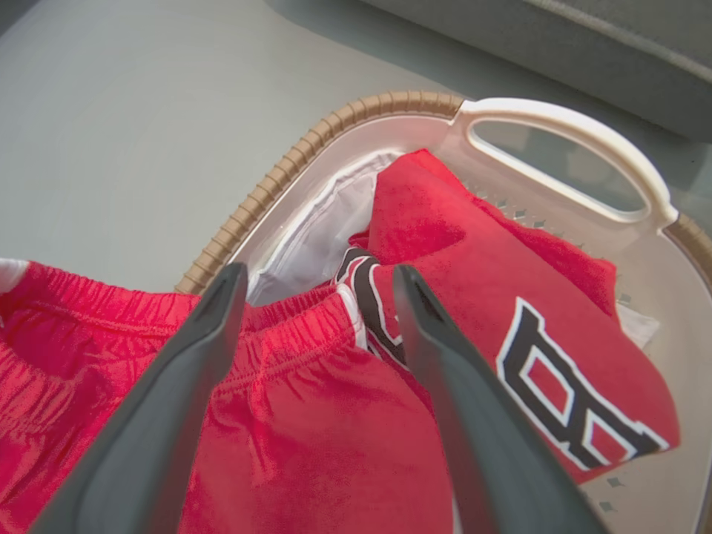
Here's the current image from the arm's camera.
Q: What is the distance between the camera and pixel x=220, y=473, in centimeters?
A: It's about 12.0 cm away.
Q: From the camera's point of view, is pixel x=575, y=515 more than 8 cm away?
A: No.
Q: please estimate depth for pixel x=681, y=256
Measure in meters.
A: 0.192 m, roughly.
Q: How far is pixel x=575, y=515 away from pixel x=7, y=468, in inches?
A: ~5.4 in
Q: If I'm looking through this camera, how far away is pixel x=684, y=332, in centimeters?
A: 19.8 cm.
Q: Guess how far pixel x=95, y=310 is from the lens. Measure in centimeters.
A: 12.5 cm or so.
